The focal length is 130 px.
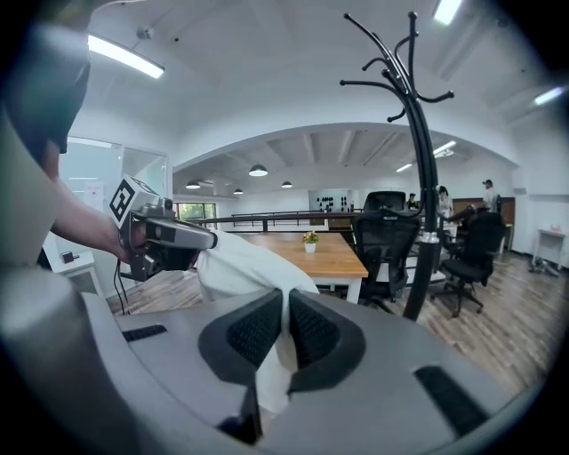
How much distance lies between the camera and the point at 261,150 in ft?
15.409

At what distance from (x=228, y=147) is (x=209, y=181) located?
385.8cm

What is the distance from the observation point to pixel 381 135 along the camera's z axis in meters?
3.276

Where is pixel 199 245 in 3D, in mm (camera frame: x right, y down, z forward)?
(-120, 28, 165)

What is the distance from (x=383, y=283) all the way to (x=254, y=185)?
21.672ft

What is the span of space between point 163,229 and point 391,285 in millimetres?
1304

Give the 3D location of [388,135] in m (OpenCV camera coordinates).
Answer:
(3.258, -2.854, 3.160)

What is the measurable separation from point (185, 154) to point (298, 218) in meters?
2.508

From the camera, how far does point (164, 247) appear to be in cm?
17.3

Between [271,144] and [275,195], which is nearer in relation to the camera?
[271,144]

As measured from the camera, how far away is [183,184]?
13.895 ft

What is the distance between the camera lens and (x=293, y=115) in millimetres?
1519

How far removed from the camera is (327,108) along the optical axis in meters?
1.398

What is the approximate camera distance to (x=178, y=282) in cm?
173.4

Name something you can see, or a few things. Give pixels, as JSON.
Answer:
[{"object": "garment", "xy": [244, 267]}]

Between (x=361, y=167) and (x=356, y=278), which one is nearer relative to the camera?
(x=356, y=278)

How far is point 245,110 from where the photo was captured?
1665 mm

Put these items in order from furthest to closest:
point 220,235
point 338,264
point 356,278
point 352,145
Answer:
point 352,145, point 338,264, point 356,278, point 220,235
